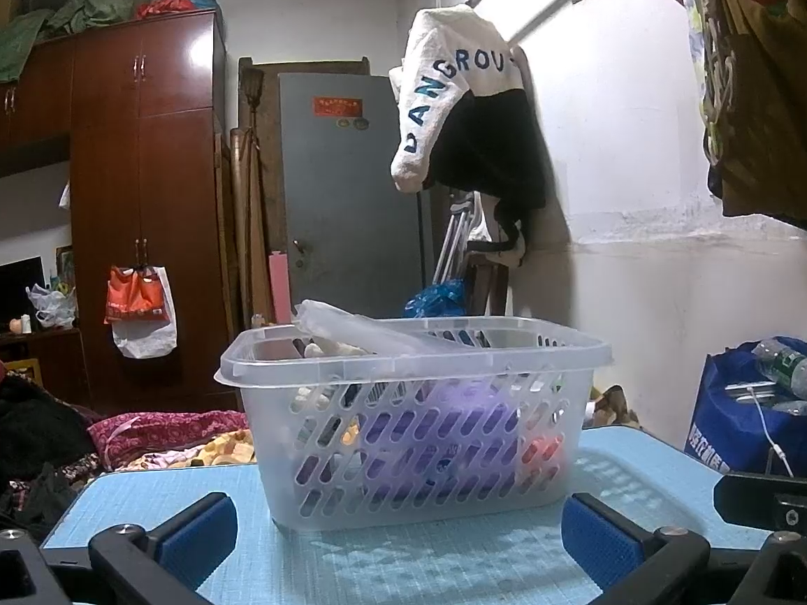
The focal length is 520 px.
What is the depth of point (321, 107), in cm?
254.6
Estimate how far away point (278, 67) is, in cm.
259.4
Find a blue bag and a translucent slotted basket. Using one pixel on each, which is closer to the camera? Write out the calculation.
Blue bag: at (726, 437), depth ≈ 67.5 cm
Translucent slotted basket: at (474, 431), depth ≈ 35.8 cm
Compare the depths: 35.8 < 67.5
Closer: translucent slotted basket
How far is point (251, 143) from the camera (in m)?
2.63
